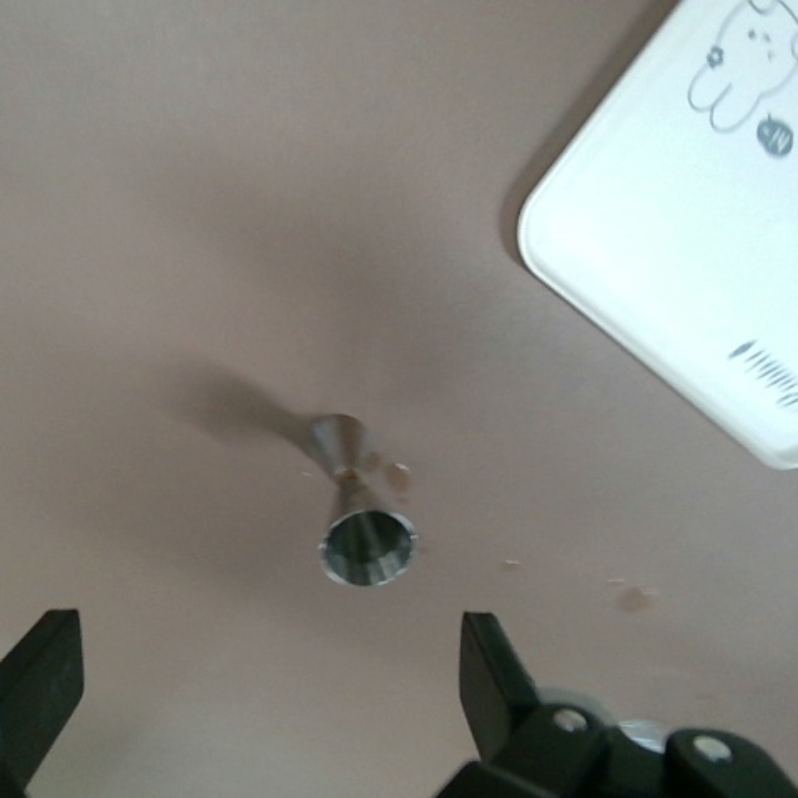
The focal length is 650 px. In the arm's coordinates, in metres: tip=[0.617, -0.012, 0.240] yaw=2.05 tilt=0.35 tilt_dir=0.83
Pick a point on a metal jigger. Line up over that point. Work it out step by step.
Metal jigger: pixel (369, 544)
Spot straight below the gripper: (242, 346)
Offset right in the image ≈ 0.060 m
Offset up in the image ≈ -0.081 m
Image right, in the arm's axes = (cos(yaw), sin(yaw)) = (cos(2.05), sin(2.05)) = (-0.461, 0.887)
Image up, in the arm's axes = (-sin(yaw), cos(yaw)) = (-0.887, -0.461)
Move = offset right * image right + offset up * image up = 0.060 * (-0.461, 0.887) + (-0.081) * (-0.887, -0.461) = (0.044, 0.091) m
Goal = tip + move = (0.617, -0.012) + (0.044, 0.091) = (0.661, 0.079) m
Length of the move = sqrt(0.044^2 + 0.091^2) = 0.101 m
Lined up to begin with (within 0.02 m)? 0.101 >= 0.02, so no
